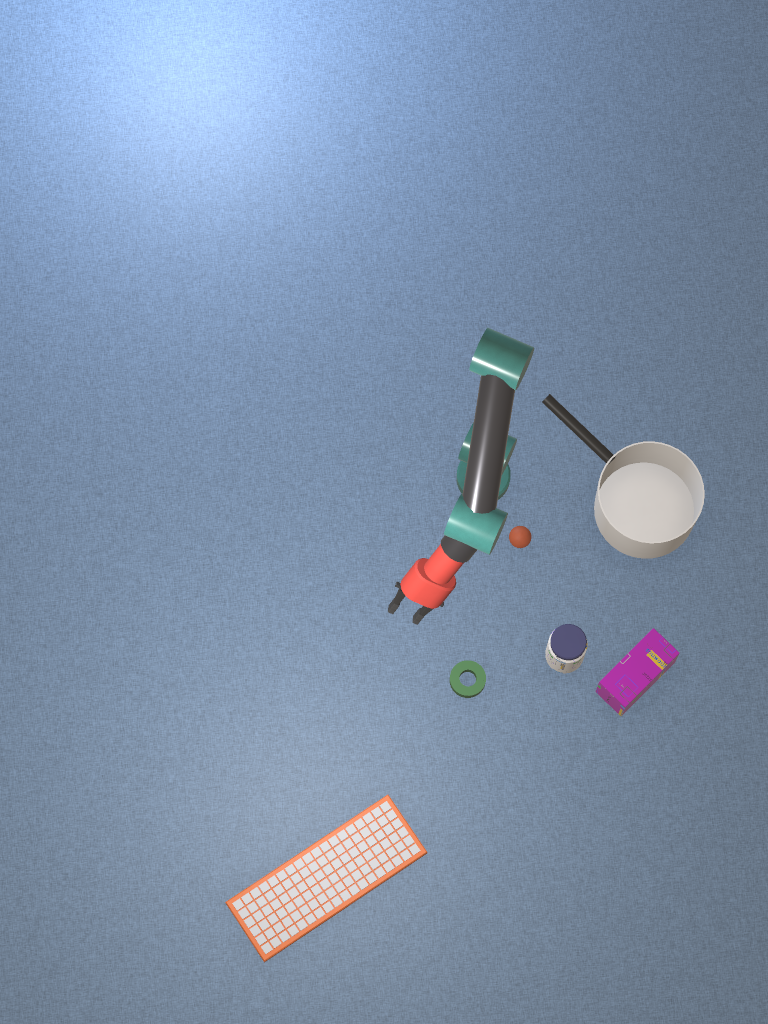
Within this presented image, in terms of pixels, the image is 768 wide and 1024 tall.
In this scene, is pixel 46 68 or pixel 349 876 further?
pixel 46 68

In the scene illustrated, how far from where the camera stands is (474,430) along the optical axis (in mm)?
4431

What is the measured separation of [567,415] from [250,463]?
24.29 inches

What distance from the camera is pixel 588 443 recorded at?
494.8 cm

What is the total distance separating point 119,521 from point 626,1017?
132.6 centimetres

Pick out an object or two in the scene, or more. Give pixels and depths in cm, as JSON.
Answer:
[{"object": "box", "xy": [637, 672], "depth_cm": 486.0}, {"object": "pot", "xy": [642, 493], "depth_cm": 504.2}]

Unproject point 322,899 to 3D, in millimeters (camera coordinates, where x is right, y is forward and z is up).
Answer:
(-112, 4798, -706)

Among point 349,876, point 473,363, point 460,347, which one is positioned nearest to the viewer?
point 473,363

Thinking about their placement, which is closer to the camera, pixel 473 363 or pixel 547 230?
pixel 473 363

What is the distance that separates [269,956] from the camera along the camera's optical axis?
15.650ft

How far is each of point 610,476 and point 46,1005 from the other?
1.448 metres

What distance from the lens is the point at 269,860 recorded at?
4.834 meters

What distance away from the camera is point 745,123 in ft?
17.299

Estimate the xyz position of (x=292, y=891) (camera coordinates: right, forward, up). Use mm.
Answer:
(-167, 4801, -692)

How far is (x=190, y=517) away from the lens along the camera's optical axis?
502.3cm

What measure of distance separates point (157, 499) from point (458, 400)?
611 millimetres

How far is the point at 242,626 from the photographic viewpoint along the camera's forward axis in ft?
16.279

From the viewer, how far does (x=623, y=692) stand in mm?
4849
